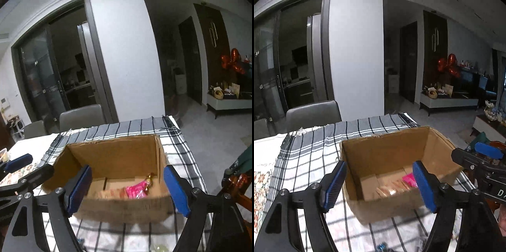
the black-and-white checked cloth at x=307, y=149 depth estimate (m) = 0.440
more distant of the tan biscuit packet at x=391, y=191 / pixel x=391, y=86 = pixel x=391, y=86
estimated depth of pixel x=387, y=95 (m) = 3.377
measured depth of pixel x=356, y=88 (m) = 1.305
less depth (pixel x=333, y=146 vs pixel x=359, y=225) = pixel x=359, y=225
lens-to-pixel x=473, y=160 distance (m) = 0.095
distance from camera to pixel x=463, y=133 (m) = 1.754
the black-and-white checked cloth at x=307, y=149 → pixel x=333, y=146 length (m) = 0.125
